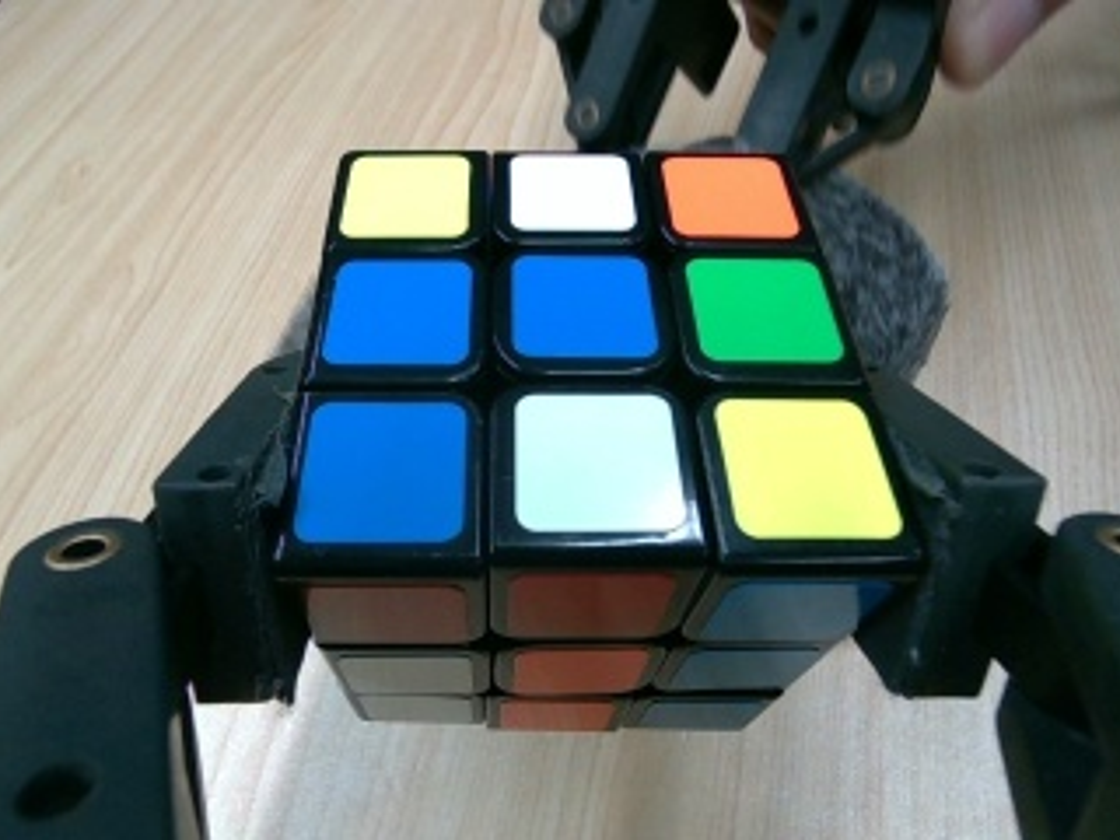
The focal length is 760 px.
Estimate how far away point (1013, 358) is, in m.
0.204
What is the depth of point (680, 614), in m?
0.082
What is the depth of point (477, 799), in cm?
16.6
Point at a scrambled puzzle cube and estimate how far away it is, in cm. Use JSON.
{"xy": [596, 537], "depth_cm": 7.5}
